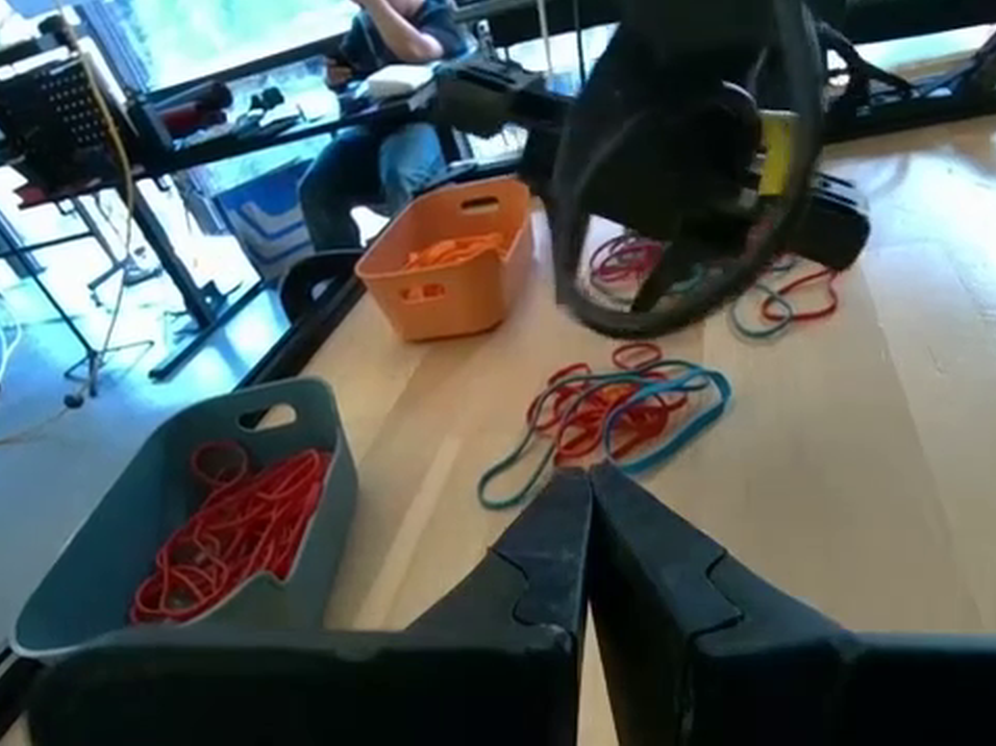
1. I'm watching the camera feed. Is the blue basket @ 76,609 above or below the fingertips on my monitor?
below
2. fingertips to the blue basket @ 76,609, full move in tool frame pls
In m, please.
0.196 left, 0.127 down, 0.128 forward
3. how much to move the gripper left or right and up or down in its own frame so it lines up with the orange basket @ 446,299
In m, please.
0.066 left, 0.049 down
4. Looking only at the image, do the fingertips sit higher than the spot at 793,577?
yes
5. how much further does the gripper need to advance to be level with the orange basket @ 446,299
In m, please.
0.344
